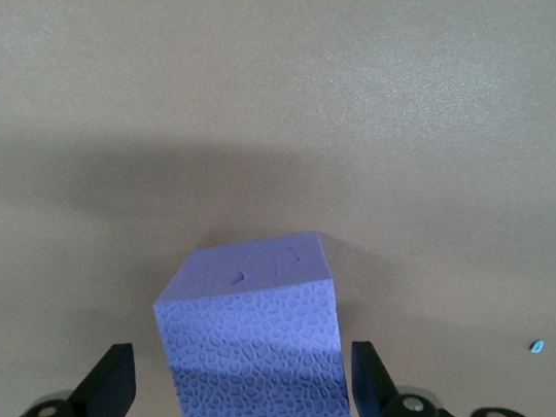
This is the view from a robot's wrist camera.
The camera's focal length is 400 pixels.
Q1. how far is the hand from the purple block at (252, 350) at the finger tips
(Unit: mm)
A1. 36 millimeters.

